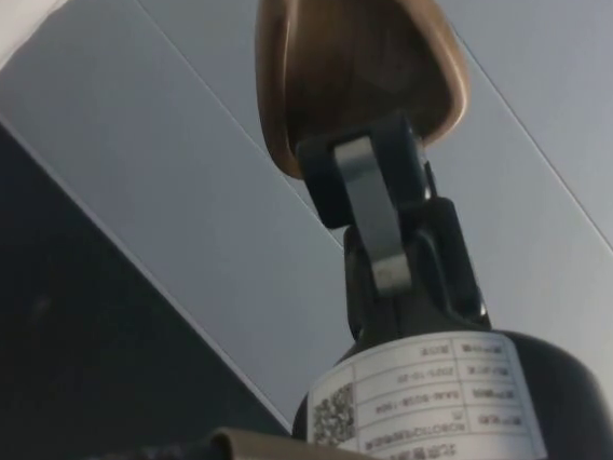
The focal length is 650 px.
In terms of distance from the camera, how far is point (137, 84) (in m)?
1.173

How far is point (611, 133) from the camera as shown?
3.441 feet

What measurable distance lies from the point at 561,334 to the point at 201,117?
757mm

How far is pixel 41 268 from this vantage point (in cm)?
124.1

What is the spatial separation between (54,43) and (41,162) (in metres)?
0.253

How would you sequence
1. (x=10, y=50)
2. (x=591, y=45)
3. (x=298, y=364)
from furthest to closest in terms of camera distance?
(x=298, y=364)
(x=591, y=45)
(x=10, y=50)

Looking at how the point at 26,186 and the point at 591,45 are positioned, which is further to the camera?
the point at 26,186

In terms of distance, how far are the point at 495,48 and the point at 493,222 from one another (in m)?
0.303

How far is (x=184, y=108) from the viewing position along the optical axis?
114.8 cm

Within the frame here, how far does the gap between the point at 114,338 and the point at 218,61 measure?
0.570 metres

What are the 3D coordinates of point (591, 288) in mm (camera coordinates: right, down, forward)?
(498, 103, 1150)

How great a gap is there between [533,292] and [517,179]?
214 mm

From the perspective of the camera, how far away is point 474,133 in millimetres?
1142

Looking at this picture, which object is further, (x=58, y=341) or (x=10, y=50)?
(x=58, y=341)

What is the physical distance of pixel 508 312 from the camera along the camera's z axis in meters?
1.234

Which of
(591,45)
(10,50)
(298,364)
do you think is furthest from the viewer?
(298,364)

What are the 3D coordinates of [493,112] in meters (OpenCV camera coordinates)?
(0.316, -0.198, 1.115)

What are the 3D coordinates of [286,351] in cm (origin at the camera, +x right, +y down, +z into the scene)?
(-3.9, 23.6, 127.3)

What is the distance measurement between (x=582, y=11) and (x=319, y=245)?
54.6 centimetres

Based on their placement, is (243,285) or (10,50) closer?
(10,50)

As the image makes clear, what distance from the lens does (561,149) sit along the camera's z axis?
109.2 centimetres

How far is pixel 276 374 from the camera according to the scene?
4.297 feet

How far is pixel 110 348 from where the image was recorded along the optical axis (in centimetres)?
126.4
